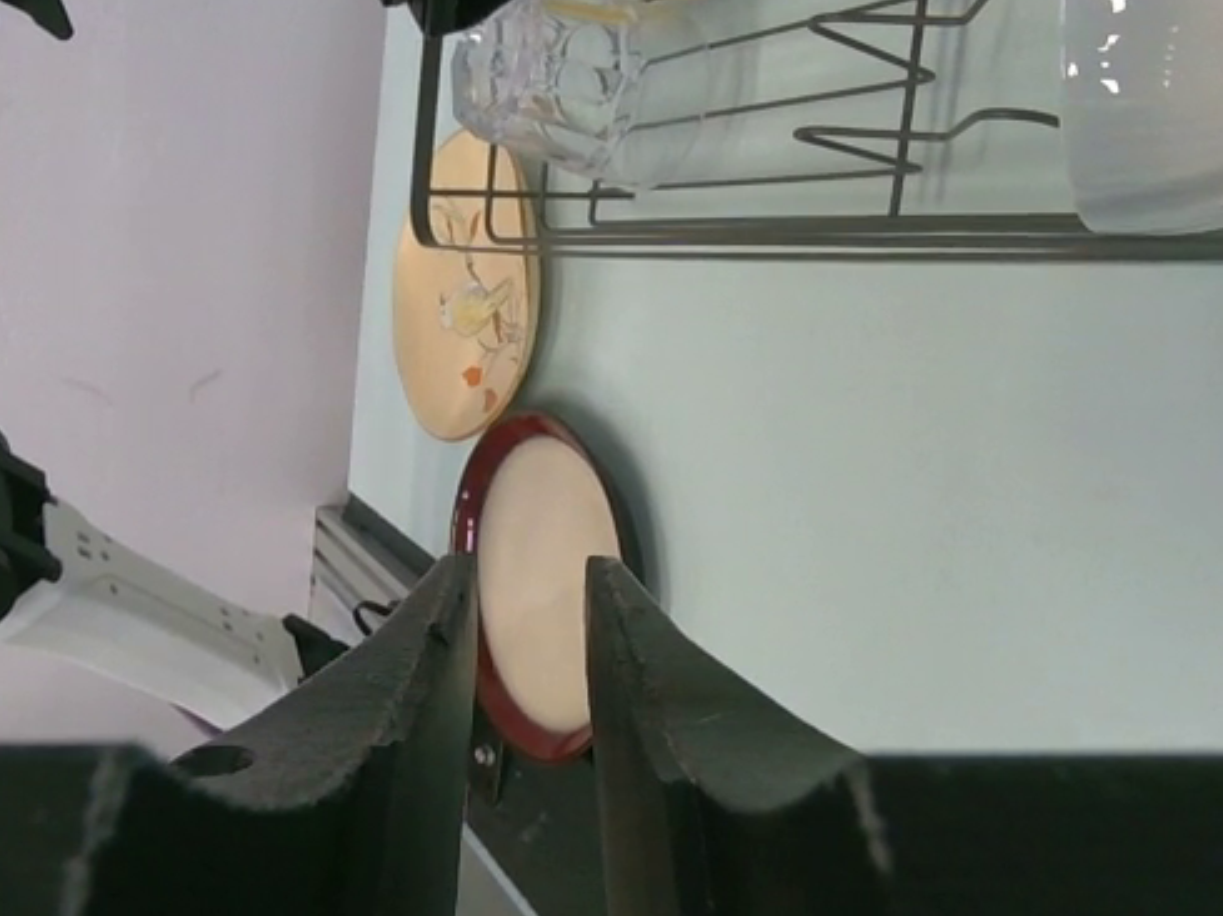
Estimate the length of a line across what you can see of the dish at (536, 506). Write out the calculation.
Physical size ≈ 19.3 cm
Edge pixels: (522, 417), (580, 752)
Apparent size = √((580 - 522)² + (752 - 417)²) = 340 px
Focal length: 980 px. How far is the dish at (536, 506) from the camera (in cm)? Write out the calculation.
Distance = focal length · physical size / apparent size = 980 · 19.3 / 340 = 55.6 cm
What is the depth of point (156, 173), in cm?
81.1
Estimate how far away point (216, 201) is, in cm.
84.0
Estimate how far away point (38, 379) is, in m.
0.808
